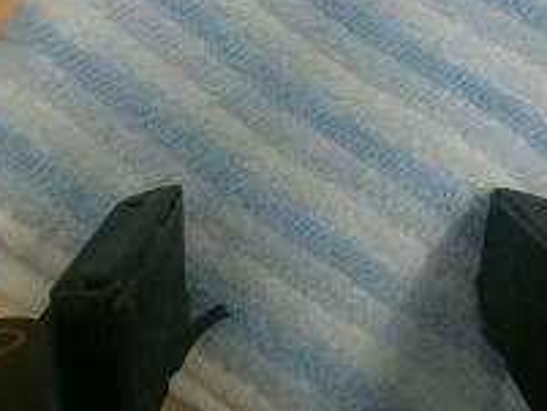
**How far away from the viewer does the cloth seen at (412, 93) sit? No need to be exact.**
129 millimeters

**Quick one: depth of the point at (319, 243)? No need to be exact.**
105 millimeters

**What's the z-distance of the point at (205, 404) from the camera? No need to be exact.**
117 millimeters

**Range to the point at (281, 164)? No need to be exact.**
110 millimeters

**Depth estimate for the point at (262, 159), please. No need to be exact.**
111 millimeters

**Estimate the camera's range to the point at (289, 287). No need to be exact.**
105 millimeters

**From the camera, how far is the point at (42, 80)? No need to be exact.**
122 millimeters

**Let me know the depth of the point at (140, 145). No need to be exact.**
111 millimeters

